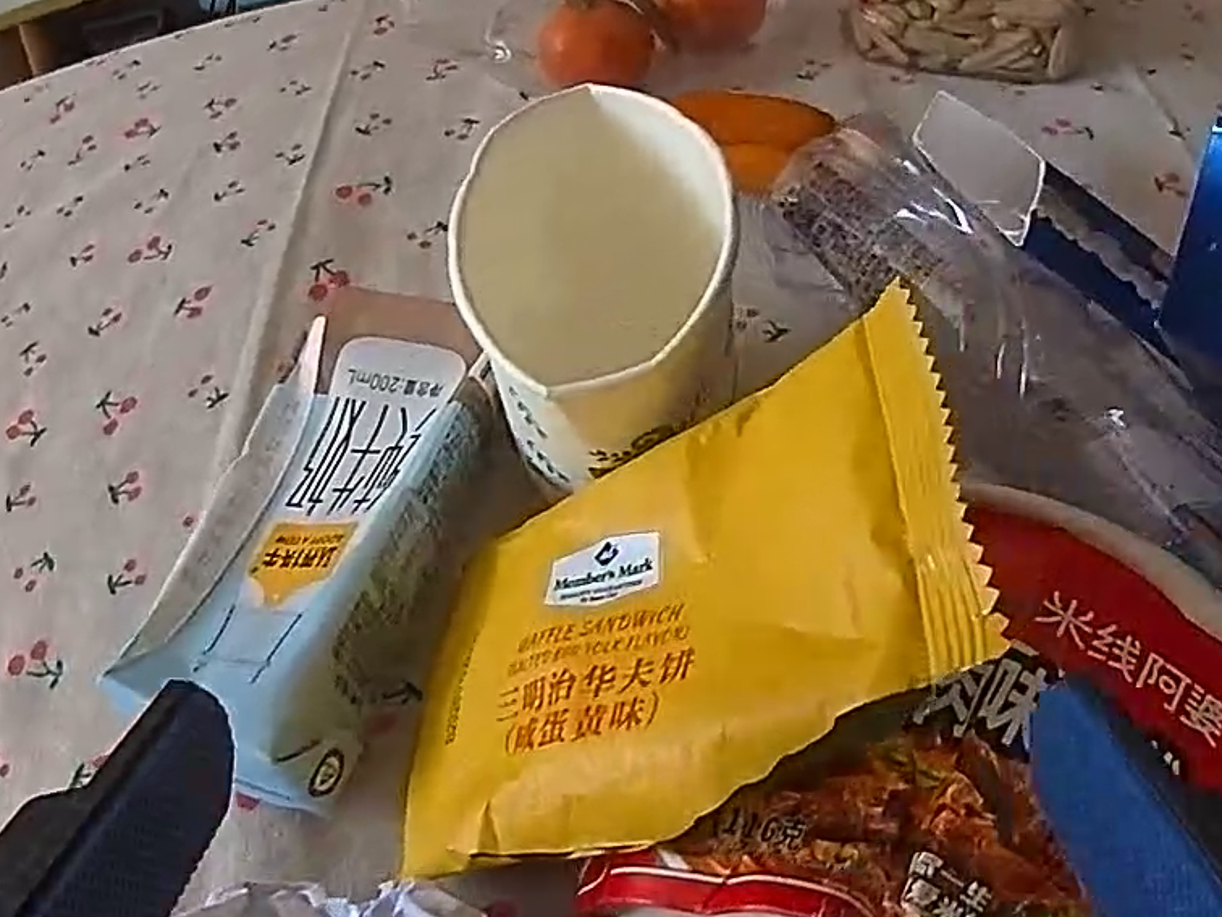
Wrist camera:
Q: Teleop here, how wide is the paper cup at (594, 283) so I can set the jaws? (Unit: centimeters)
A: 5 cm.
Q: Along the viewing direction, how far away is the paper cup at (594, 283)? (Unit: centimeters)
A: 18 cm.
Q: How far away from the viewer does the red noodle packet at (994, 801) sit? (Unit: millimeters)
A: 128 mm.
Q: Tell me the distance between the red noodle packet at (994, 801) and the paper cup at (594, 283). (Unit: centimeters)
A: 11 cm.
